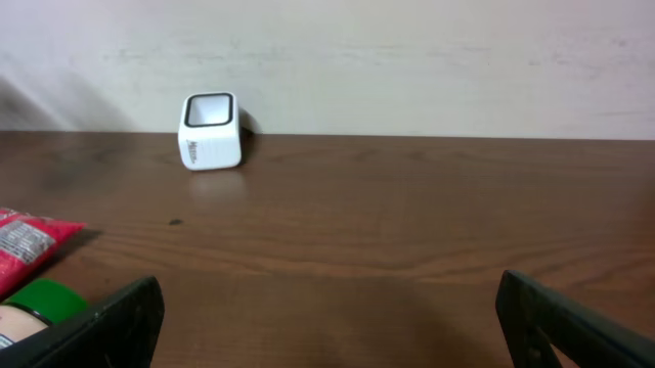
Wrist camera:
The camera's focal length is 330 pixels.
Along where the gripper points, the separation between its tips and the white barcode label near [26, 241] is 19 centimetres.
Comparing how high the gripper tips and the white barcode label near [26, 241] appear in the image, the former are lower.
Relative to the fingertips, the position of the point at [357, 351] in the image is lower.
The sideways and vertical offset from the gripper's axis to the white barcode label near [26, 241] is 29 centimetres left and 11 centimetres down.
